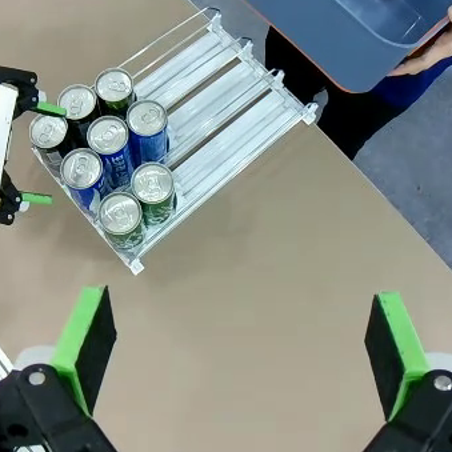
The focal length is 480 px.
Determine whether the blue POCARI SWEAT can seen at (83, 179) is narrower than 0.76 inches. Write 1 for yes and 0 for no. 0
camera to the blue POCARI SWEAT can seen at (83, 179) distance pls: 21.7 inches.
